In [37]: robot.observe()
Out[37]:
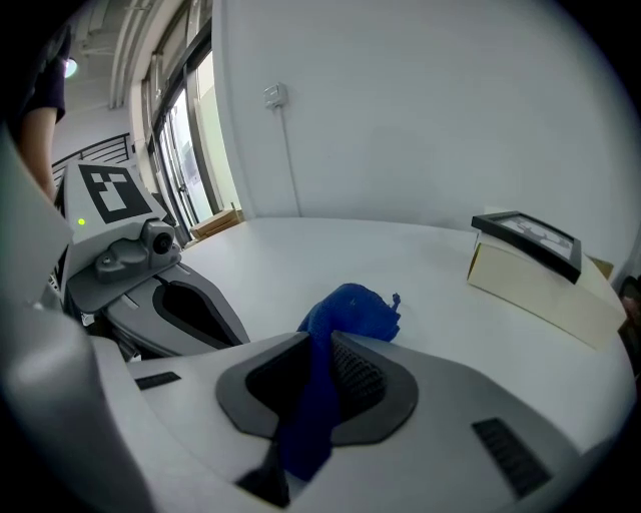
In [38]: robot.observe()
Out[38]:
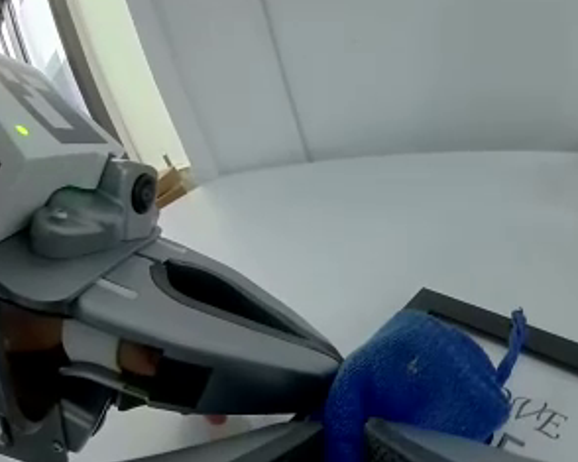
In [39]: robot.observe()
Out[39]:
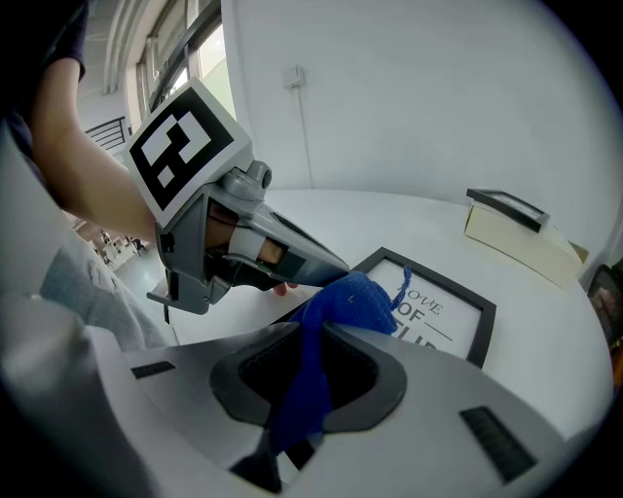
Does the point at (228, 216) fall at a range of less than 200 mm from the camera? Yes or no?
Yes.
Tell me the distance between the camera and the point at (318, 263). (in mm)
111 mm.
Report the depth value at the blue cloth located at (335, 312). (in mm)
112 mm.
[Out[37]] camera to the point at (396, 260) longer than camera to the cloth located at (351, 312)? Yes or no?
Yes.
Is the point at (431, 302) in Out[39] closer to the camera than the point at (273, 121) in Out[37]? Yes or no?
Yes.
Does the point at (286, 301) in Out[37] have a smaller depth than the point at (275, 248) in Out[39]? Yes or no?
No.
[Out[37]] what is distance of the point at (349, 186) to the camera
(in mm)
489 mm.
